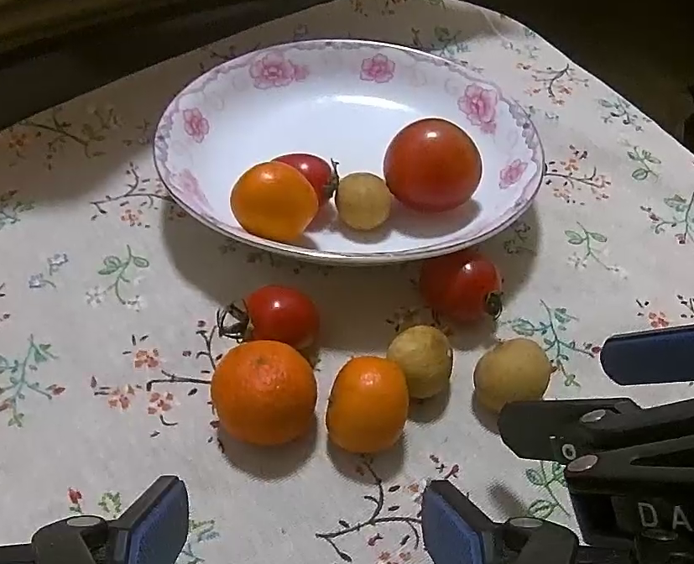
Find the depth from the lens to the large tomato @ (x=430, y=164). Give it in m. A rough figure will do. 0.27
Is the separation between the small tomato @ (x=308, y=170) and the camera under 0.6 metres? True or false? True.
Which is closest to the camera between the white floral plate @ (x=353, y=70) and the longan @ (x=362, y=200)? longan
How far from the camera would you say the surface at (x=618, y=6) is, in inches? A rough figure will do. 21
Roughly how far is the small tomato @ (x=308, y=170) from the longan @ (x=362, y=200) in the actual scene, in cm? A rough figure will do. 3
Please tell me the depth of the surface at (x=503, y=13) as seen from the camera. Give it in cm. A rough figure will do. 46
